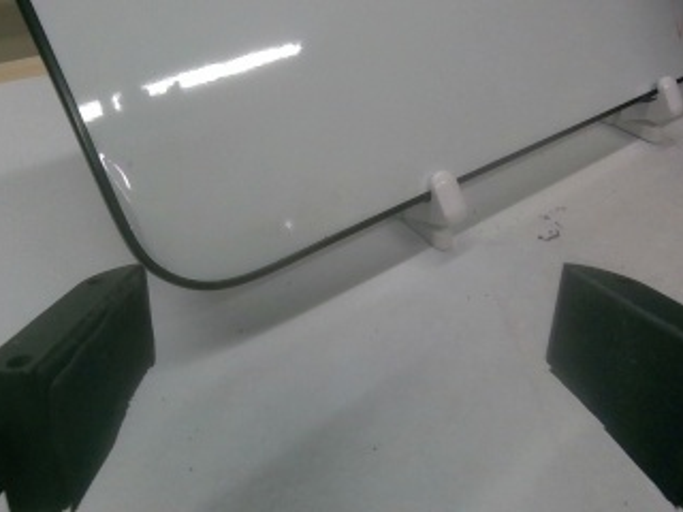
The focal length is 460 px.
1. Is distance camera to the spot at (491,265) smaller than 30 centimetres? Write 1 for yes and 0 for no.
1
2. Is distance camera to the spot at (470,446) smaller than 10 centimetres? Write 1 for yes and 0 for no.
0
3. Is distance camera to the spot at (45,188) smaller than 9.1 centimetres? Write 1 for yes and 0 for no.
0
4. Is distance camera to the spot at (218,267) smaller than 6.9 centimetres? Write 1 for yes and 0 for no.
0
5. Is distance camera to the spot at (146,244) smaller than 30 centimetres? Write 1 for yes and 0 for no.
1
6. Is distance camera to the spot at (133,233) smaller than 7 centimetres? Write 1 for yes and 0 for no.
0
